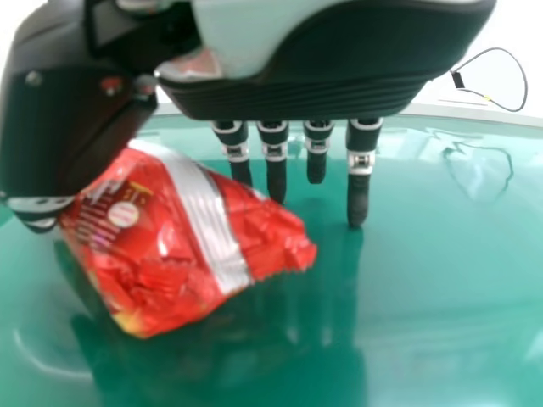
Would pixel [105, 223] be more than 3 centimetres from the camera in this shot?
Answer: Yep.
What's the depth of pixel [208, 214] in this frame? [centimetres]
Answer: Roughly 8.9 centimetres from the viewpoint.
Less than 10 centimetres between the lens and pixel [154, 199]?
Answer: Yep.
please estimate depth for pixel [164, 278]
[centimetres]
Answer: Maybe 7.9 centimetres.
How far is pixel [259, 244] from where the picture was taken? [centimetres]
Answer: Roughly 9.5 centimetres from the viewpoint.
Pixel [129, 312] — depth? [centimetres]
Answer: I'd estimate 7.6 centimetres.
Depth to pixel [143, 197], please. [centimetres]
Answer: Around 8.2 centimetres.
